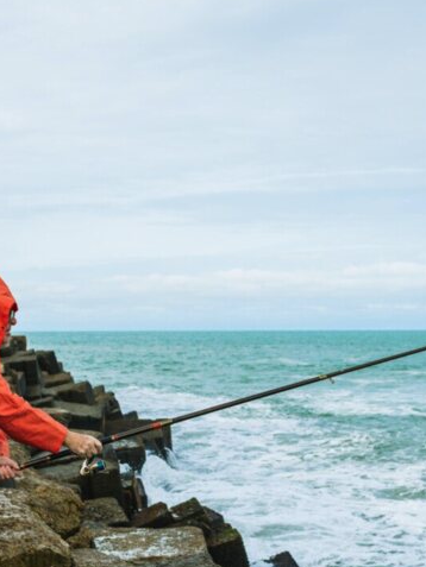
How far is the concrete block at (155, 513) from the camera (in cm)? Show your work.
Edge pixels: (132, 524), (171, 511)
Actual size ~ 38.2 cm
Size in the image = sqrt((171 - 132)**2 + (524 - 511)**2) = 41 px
Focal length ~ 800 px
Depth = focal length * actual size / size in the image = 800 * 38.2 / 41 = 745.4 cm
